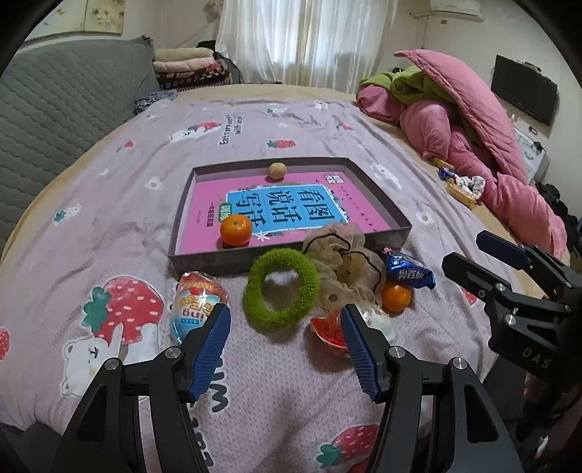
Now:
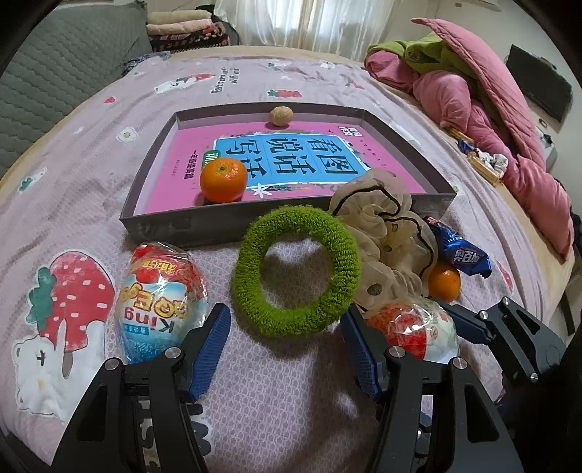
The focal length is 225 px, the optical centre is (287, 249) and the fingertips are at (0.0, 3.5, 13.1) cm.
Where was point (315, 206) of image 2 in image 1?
[293, 248]
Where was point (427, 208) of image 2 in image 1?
[386, 240]
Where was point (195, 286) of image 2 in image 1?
[224, 298]
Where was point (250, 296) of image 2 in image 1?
[255, 304]
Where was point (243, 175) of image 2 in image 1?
[249, 226]
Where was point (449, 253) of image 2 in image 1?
[392, 273]
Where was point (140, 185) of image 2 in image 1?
[176, 232]
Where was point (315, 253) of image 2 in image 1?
[297, 278]
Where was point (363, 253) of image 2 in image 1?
[326, 275]
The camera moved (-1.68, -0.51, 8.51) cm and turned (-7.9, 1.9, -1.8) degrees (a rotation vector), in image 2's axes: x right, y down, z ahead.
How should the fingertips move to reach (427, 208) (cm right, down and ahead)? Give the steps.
In image 1: (386, 240)
Lens distortion: too large to triangulate
Depth by eye ~ 18.5 cm
Right of the camera ~ 13.6 cm
Down from the camera ~ -4.0 cm
From the fingertips = (right, down, depth) - fingertips = (13.6, -4.0, 18.5) - (0.0, 3.5, 13.1) = (13.6, -7.5, 5.4) cm
Between the fingers? no
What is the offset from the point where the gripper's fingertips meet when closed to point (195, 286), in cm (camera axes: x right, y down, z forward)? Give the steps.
In image 1: (224, 298)
Lens distortion: too large to triangulate
Depth by eye ~ 11.1 cm
Right of the camera ~ -4.8 cm
Down from the camera ~ 2.0 cm
From the fingertips = (right, down, depth) - fingertips = (-4.8, 2.0, 11.1) - (0.0, 3.5, 13.1) = (-4.8, -1.5, -2.0) cm
Between the fingers? no
